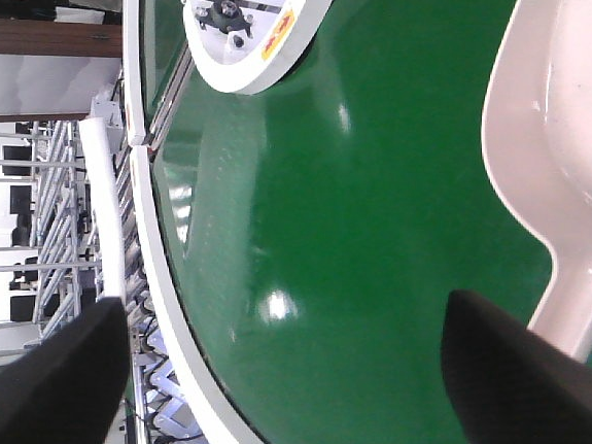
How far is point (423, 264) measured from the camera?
1.470 ft

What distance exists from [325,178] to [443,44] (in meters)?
0.208

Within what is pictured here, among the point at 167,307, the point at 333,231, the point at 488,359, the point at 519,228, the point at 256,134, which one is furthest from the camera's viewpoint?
the point at 167,307

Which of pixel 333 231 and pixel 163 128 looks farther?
pixel 163 128

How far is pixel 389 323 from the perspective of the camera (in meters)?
0.491

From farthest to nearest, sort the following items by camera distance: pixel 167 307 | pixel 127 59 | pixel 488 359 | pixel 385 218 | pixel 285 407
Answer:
pixel 127 59
pixel 167 307
pixel 285 407
pixel 385 218
pixel 488 359

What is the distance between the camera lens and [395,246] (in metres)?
0.479

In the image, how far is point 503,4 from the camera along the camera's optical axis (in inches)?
14.58

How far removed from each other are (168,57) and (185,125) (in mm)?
236

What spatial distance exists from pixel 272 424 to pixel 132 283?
1.136 meters

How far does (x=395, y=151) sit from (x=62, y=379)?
1.386ft

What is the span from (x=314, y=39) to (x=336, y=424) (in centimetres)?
44.0

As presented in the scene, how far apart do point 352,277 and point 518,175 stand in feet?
0.844

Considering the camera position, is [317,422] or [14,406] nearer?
[14,406]

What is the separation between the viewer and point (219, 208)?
34.48 inches

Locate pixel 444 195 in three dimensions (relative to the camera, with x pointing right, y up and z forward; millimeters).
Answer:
(123, 22, 425)

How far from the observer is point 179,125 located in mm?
1086

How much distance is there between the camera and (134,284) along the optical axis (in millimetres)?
1716

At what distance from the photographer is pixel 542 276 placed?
1.157 ft

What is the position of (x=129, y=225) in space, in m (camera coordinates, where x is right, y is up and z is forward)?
(-0.562, -0.010, 1.708)

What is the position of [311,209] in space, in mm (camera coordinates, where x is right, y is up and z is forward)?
(19, 15, 611)

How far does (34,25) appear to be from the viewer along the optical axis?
168.7 centimetres

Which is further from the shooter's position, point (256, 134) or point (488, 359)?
point (256, 134)
